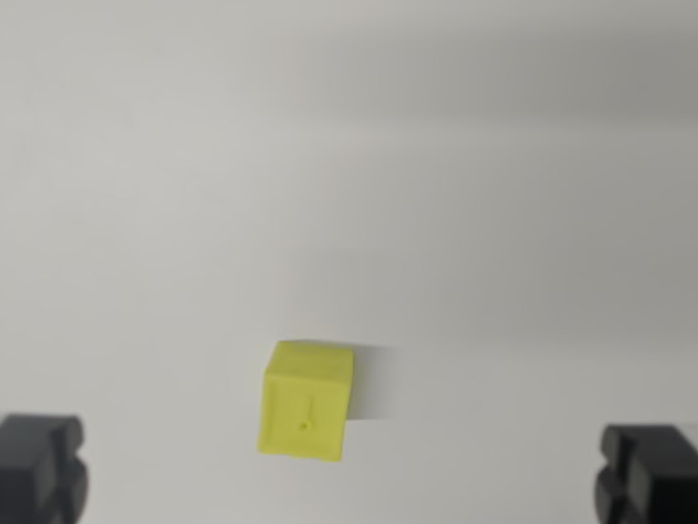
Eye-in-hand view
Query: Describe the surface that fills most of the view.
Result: It is a plain, smooth, pale grey-white surface with soft shadows across it.
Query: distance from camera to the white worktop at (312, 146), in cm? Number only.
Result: 41.6
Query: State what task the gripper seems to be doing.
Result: Approaching a small block, perhaps to pick it up.
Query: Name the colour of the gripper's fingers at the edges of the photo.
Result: The gripper's fingers are dark grey to black.
